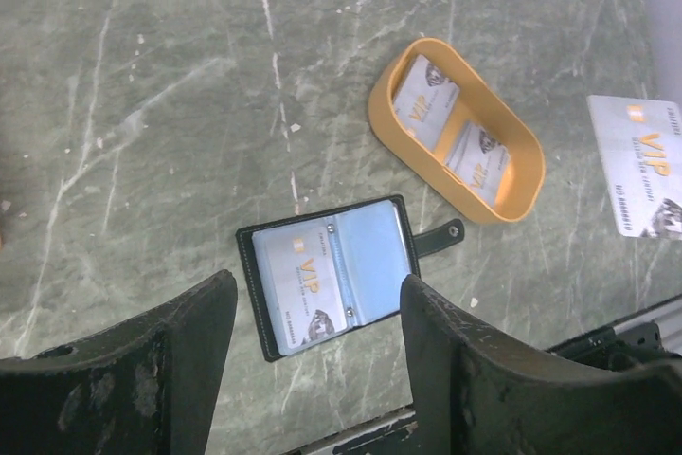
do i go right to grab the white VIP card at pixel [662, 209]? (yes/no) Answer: yes
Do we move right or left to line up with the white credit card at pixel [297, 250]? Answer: left
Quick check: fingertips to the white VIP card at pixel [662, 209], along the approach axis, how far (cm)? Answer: 5.8cm
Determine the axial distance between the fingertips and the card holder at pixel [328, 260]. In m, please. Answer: 0.110m
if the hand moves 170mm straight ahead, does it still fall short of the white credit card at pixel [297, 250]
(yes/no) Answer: no
